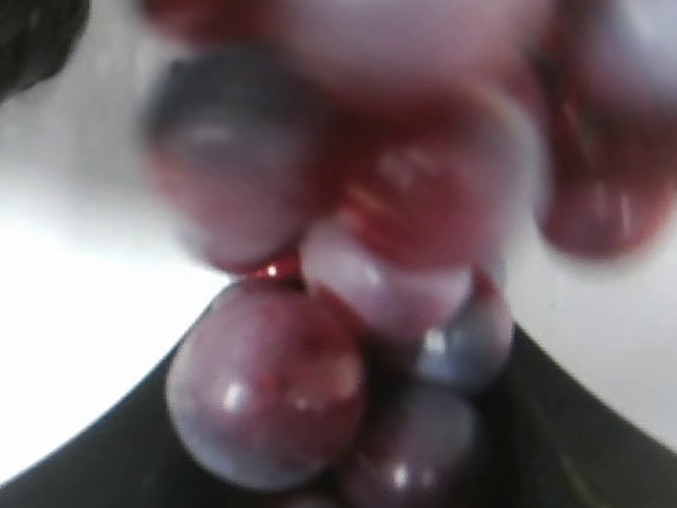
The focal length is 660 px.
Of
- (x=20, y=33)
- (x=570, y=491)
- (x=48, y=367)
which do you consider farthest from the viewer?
(x=48, y=367)

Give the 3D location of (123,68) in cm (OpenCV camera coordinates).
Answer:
(-3.7, -3.2, 11.5)

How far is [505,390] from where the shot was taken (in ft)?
0.289

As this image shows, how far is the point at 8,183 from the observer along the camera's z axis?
0.413ft

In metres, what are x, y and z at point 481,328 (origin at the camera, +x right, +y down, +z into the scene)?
(0.018, 0.009, 0.083)

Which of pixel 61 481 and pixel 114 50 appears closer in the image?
pixel 61 481

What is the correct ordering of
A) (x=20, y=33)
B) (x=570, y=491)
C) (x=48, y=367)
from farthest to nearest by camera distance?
(x=48, y=367) → (x=20, y=33) → (x=570, y=491)

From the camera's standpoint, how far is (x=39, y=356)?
5.33 inches

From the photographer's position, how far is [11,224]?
0.421ft

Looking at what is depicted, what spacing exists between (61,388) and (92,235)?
0.109 feet

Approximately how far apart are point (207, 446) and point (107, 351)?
0.220 feet

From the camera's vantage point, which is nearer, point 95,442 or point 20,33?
point 95,442

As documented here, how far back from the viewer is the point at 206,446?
2.85 inches

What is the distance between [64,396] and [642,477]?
0.110 m

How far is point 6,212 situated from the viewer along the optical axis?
12.8 cm

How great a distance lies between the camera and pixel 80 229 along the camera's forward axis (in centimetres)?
12.5

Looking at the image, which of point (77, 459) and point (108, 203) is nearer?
point (77, 459)

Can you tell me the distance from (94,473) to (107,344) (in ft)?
0.207

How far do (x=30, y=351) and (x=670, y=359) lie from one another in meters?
0.118

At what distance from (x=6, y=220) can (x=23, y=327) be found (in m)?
0.021

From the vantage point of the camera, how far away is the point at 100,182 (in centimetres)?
12.2

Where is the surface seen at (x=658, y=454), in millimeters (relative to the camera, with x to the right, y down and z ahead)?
(34, 21, 72)

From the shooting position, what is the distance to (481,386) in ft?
0.286
